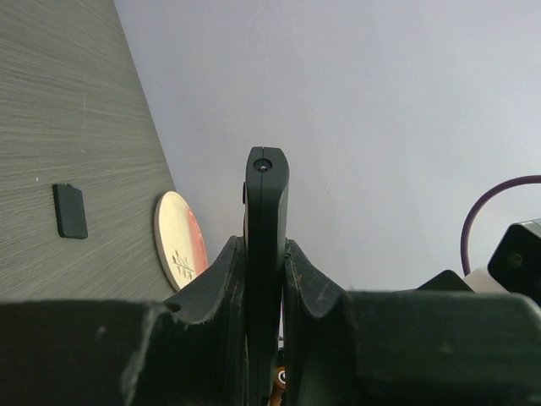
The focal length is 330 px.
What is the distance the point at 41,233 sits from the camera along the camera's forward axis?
305mm

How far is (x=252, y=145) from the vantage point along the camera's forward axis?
2.361 feet

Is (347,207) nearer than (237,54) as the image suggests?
No

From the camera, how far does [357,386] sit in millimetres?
33

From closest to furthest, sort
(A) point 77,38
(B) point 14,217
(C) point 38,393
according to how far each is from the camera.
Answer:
(C) point 38,393 < (B) point 14,217 < (A) point 77,38

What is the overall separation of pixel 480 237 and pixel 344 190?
1.079ft

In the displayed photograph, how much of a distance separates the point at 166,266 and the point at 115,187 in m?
0.149

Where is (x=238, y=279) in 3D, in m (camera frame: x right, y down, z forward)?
(-0.009, 0.021, 0.095)

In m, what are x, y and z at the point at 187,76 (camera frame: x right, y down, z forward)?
(-0.177, -0.269, 0.695)

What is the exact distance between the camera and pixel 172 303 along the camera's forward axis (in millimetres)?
77

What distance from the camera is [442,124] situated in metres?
0.701

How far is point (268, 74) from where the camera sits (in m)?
0.693

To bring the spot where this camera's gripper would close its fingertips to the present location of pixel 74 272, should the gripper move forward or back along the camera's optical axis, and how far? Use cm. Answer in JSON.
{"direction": "forward", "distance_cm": 18.5}

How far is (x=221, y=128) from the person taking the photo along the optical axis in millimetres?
713

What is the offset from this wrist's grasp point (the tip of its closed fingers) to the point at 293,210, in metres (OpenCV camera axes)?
(0.053, -0.006, 0.595)

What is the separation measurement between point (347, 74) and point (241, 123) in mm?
246

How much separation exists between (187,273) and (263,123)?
0.345 m

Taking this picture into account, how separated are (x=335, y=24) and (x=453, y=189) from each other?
1.426ft

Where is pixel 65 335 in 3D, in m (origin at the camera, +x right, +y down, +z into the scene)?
(-0.020, 0.013, 0.032)

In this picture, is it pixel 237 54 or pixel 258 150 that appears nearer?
pixel 258 150

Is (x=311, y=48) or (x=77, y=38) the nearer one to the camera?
(x=77, y=38)

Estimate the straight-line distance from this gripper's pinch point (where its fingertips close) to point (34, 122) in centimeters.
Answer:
32.1

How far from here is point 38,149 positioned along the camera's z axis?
332 mm

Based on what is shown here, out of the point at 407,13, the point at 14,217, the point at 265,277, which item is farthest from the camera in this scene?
the point at 407,13

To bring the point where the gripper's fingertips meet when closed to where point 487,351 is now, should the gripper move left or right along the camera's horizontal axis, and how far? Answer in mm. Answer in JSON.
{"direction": "right", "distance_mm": 24}

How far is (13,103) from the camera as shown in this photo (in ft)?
1.037

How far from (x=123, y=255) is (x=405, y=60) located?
645 millimetres
